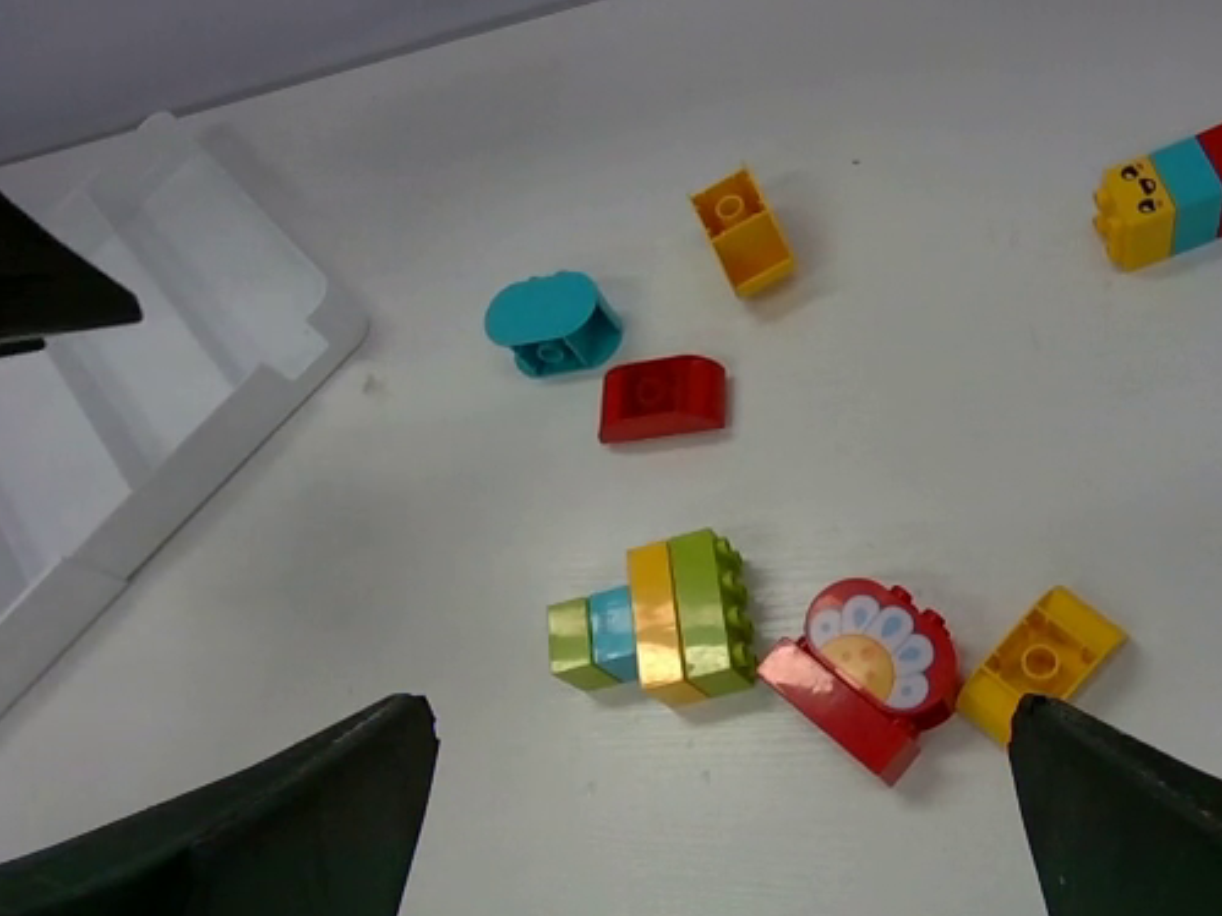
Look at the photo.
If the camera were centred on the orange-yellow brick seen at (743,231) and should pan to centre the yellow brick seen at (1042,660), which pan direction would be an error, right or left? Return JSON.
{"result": "left"}
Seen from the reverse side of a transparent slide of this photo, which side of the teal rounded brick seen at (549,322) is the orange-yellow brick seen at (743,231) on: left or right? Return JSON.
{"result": "left"}
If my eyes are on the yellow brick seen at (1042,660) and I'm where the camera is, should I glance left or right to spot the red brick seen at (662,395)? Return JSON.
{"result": "left"}
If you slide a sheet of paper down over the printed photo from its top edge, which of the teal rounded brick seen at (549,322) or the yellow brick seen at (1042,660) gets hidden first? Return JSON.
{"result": "the teal rounded brick"}
